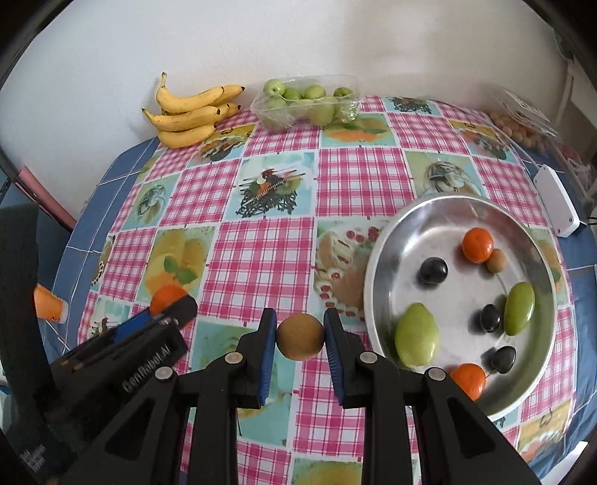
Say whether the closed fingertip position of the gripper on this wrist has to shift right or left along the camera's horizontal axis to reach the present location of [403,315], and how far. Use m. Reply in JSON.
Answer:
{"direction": "right", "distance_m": 0.088}

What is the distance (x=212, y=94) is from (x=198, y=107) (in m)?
0.039

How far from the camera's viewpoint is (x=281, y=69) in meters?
0.352

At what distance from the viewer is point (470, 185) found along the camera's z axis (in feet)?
0.775

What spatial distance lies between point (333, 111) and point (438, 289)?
28.9cm

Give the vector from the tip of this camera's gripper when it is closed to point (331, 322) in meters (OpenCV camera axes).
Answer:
(0.015, -0.005, -0.025)

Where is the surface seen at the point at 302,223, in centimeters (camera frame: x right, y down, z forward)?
(0.6, -3.8, 26.0)

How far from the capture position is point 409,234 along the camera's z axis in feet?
0.700

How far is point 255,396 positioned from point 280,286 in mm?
169

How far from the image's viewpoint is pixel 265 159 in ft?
1.063

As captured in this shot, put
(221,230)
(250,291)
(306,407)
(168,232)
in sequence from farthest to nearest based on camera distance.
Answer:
(168,232), (221,230), (250,291), (306,407)

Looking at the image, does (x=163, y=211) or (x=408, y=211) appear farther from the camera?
(x=163, y=211)

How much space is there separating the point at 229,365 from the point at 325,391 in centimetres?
14.0

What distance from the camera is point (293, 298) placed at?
0.733 ft

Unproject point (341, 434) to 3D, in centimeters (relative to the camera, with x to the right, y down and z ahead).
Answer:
(3.9, 15.7, 15.3)

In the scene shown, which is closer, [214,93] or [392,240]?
[392,240]

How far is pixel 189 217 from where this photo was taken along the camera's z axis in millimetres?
307

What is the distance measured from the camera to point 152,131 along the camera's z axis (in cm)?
49.7

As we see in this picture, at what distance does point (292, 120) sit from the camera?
0.325m

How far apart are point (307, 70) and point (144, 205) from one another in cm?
41.7

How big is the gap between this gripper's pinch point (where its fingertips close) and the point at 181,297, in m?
0.096

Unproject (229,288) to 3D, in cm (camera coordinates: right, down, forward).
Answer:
(-7.4, 3.5, 24.2)

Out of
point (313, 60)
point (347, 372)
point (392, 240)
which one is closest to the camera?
point (347, 372)

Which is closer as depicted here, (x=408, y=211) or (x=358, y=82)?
(x=408, y=211)

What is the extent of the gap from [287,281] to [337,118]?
0.878 ft

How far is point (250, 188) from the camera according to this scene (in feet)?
1.003

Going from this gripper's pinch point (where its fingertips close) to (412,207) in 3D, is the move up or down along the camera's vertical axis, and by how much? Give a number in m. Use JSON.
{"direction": "up", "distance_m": 0.085}
